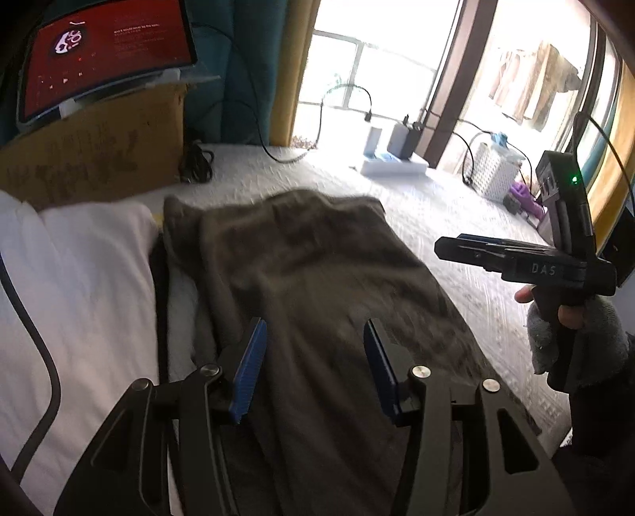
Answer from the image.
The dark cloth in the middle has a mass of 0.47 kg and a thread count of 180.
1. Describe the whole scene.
A dark grey-brown cloth lies spread on a pale textured surface, with white fabric to its left and two black gripper jaws with blue tips in front of it. A gloved hand on the right holds a black handheld device. Behind are a screen by a cardboard box, some cables, a white basket and bright windows.
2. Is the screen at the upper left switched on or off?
The screen is on, showing a red display.
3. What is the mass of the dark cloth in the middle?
0.47 kg
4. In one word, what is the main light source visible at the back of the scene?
Window
5. what depth is the point at column 318, row 286 at
Report lengths in millimeters.
About 175 millimeters.
